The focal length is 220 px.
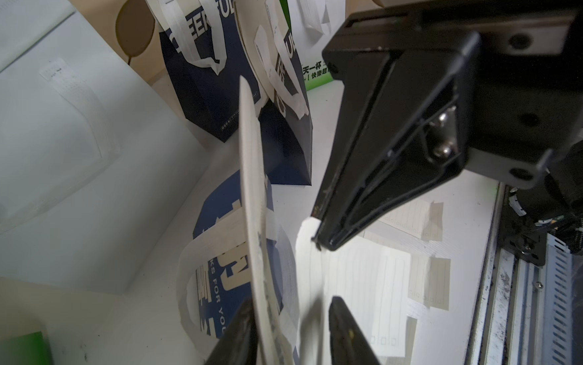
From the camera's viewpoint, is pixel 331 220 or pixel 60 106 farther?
pixel 60 106

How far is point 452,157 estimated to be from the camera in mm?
105

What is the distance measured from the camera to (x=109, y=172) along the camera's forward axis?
26.3cm

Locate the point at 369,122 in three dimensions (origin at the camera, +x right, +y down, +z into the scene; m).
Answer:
(0.033, -0.024, 0.094)

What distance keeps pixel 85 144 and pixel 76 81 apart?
61 mm

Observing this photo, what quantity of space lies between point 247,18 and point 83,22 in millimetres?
185

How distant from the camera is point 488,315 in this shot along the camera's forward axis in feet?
1.071

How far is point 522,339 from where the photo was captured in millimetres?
314

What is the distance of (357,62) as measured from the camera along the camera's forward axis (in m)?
0.104

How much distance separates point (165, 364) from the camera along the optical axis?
10.98 inches

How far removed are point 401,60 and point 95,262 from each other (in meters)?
0.356

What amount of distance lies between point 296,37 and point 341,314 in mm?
423

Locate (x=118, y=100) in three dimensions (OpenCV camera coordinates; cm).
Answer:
(-20.3, -9.0, 26.3)

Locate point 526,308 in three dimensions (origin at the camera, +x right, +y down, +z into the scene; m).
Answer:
(0.354, 0.178, 0.330)

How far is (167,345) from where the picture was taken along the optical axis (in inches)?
11.30

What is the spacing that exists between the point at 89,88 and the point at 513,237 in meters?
0.632

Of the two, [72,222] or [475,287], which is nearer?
[72,222]

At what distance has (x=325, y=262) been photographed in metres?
0.109

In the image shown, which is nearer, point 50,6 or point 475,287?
point 50,6

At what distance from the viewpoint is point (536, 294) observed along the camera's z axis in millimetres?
342

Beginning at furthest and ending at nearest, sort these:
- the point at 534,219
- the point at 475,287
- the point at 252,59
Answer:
1. the point at 534,219
2. the point at 475,287
3. the point at 252,59

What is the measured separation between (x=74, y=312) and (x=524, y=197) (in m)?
0.709

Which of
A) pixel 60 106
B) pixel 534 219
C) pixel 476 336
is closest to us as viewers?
pixel 60 106
